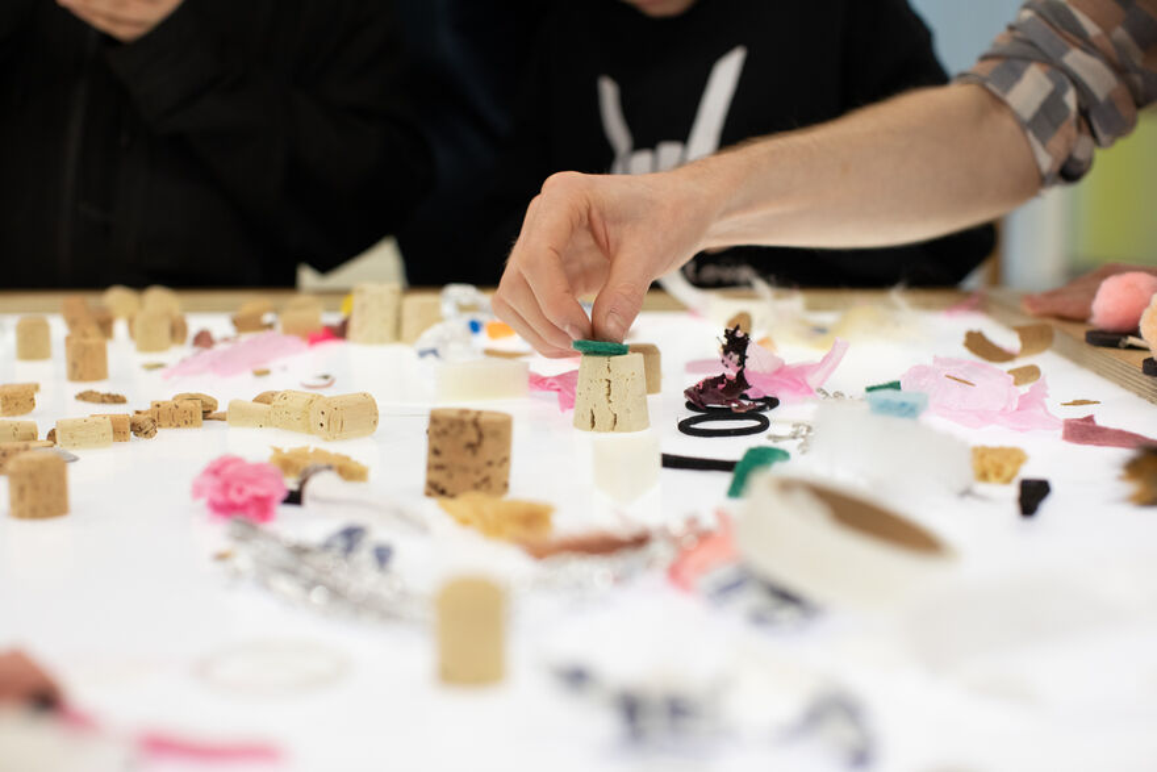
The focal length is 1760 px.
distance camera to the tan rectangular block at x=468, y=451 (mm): 725
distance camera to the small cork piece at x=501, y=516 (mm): 688
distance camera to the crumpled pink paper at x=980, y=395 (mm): 867
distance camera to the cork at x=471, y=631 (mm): 568
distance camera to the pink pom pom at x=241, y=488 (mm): 704
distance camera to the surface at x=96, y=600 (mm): 622
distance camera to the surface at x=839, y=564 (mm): 595
